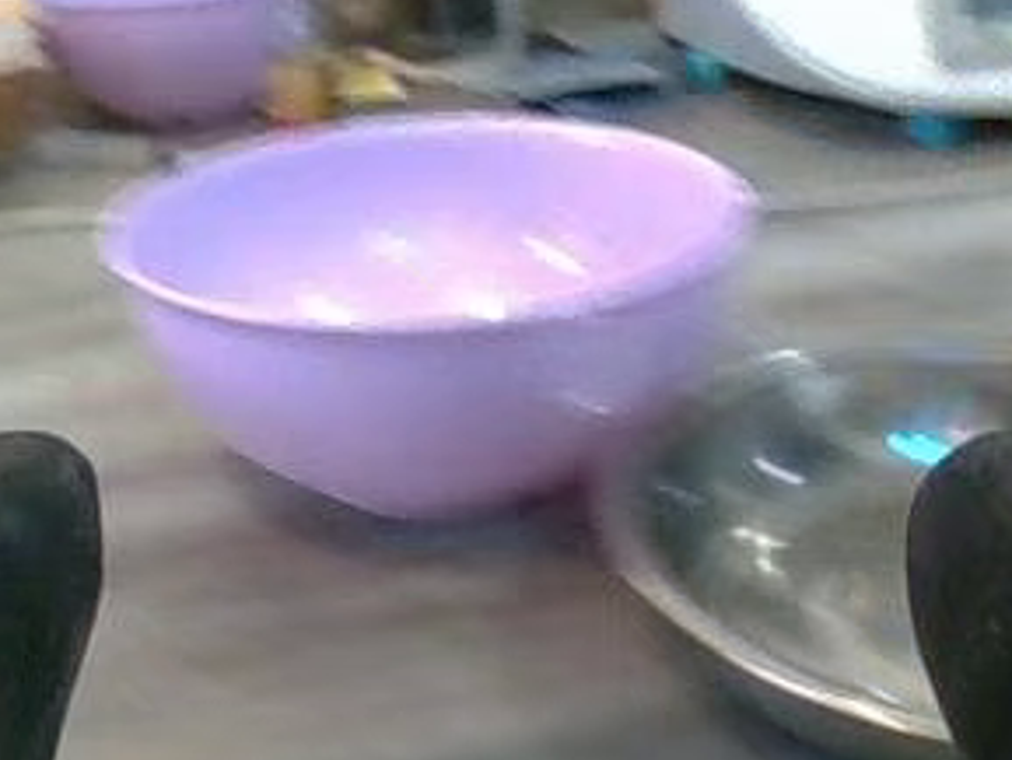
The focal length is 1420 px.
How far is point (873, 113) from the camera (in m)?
0.622
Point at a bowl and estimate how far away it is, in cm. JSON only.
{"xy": [470, 376], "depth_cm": 27.8}
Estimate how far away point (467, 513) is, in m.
0.310
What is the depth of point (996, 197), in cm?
53.1
